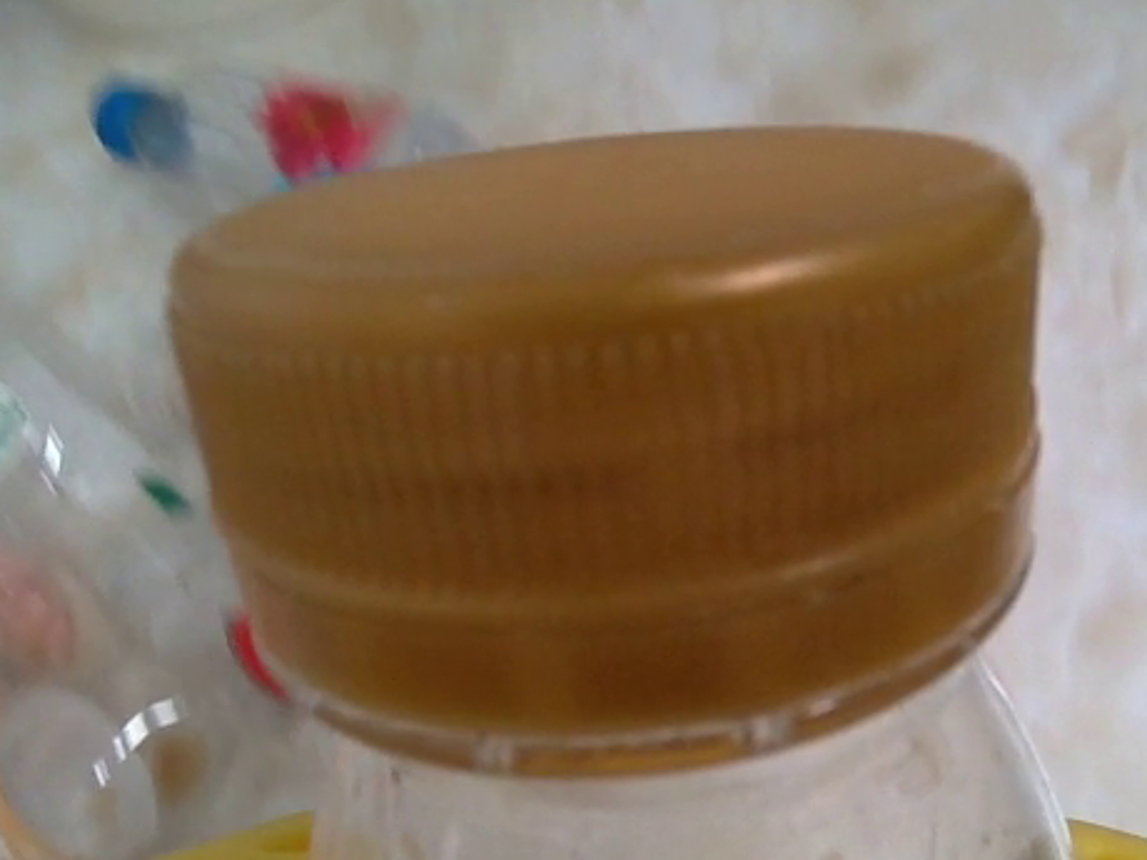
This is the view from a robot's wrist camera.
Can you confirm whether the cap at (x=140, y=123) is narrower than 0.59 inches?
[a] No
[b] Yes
[a] No
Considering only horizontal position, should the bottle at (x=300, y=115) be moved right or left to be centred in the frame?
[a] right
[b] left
[a] right
